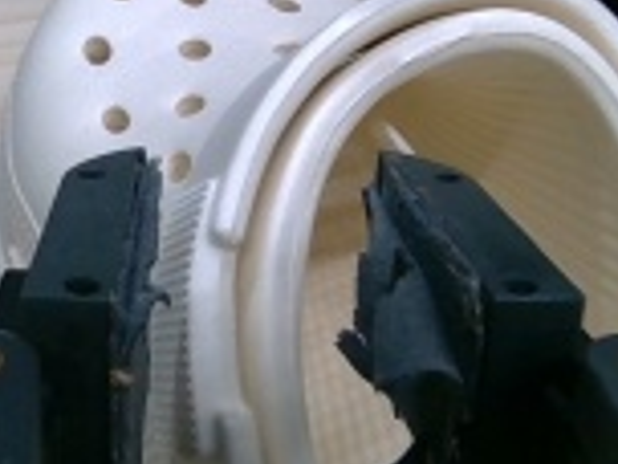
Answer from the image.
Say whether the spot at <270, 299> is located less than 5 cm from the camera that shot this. nope
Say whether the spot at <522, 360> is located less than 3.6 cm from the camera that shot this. nope
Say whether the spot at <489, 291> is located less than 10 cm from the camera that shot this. yep
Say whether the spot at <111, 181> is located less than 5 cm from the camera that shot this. nope
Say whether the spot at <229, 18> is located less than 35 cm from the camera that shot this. yep
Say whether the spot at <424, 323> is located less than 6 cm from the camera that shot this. nope
